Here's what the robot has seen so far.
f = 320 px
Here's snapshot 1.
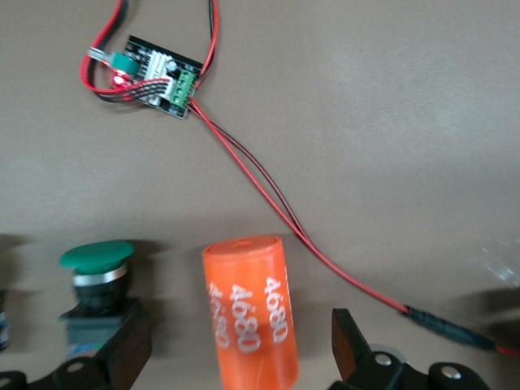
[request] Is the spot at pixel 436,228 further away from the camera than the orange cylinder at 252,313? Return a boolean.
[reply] true
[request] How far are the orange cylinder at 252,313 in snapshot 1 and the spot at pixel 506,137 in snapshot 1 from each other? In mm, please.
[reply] 192 millimeters
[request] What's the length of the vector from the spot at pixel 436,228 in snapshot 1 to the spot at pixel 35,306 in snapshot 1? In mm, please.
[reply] 268 millimeters
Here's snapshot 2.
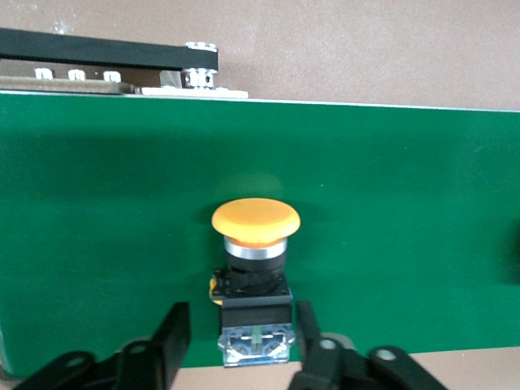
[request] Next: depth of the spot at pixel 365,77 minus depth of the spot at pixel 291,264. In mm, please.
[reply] 48 millimeters
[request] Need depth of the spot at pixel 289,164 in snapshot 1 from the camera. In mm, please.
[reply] 201 millimeters
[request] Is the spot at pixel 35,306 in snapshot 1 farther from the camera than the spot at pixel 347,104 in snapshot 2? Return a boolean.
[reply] true
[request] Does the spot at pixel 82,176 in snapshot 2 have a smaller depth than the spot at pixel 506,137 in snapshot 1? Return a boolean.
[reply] true
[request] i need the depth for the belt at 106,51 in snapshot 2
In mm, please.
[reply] 148 millimeters
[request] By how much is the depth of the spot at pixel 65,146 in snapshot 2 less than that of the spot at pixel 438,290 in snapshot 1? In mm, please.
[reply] 63 millimeters
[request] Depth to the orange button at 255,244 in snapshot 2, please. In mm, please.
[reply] 139 millimeters
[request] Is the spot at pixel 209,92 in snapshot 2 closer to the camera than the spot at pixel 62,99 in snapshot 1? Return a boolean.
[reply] true
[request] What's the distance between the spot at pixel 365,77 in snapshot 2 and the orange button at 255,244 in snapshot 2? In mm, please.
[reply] 149 millimeters
